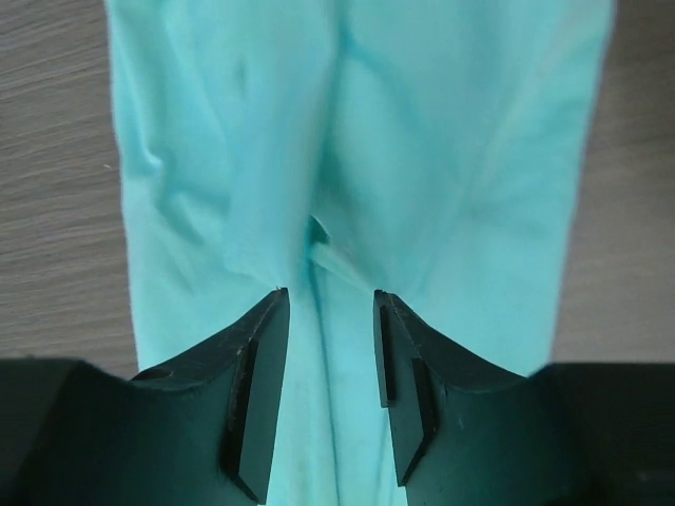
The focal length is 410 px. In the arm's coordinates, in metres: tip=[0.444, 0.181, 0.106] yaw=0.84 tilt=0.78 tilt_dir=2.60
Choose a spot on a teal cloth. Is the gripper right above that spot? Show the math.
Teal cloth: pixel (331, 150)
Going straight down, the gripper lands at: (360, 269)
Error right in the picture ≈ -0.016 m
Error up in the picture ≈ 0.064 m
Picture right, in the arm's axes = (cos(yaw), sin(yaw)) = (cos(0.84), sin(0.84)) = (0.667, 0.745)
Picture up, in the arm's axes = (-sin(yaw), cos(yaw)) = (-0.745, 0.667)
Move = error right × picture right + error up × picture up = -0.016 × (0.667, 0.745) + 0.064 × (-0.745, 0.667) = (-0.058, 0.031) m
New position = tip + move = (0.444, 0.181) + (-0.058, 0.031) = (0.386, 0.212) m
Length of the move = √((-0.058)² + 0.031²) = 0.066 m
Lined up (within 0.02 m)? 0.066 ≥ 0.02, so no
